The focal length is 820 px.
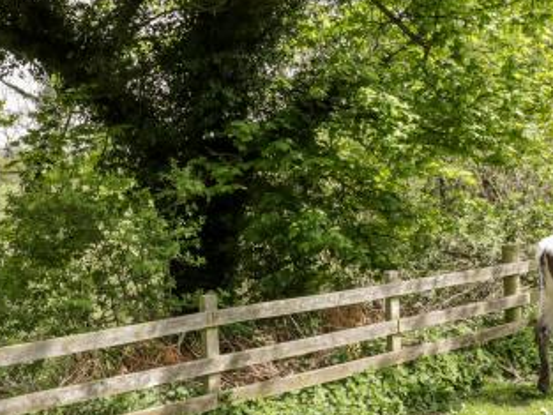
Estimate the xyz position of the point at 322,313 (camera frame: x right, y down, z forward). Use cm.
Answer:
(57, 131, 1014)

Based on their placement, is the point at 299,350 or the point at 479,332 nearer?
the point at 299,350

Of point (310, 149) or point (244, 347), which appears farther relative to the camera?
point (310, 149)

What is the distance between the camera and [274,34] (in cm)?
1150

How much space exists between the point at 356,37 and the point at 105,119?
3908 mm

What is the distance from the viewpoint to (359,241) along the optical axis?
36.5ft

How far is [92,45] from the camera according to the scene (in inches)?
448

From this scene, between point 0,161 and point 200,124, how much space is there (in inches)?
122

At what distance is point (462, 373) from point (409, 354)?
74cm

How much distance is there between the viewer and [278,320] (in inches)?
391

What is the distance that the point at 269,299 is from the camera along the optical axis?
11.0 m

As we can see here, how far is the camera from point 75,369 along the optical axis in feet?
26.4

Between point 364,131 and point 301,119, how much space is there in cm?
91

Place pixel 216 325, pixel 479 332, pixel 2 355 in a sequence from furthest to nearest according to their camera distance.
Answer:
pixel 479 332 → pixel 216 325 → pixel 2 355

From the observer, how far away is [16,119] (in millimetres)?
12302

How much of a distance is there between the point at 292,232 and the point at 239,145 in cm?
134

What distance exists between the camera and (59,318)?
27.7 ft

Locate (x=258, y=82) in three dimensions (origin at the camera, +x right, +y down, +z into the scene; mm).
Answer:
(-249, -1744, 11303)

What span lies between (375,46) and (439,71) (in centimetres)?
142

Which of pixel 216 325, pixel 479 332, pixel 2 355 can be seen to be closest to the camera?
pixel 2 355

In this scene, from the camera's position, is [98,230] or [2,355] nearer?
[2,355]

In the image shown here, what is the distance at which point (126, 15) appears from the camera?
1151cm

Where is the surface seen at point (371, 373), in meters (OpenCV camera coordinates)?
(1.08, 1.89, 9.33)
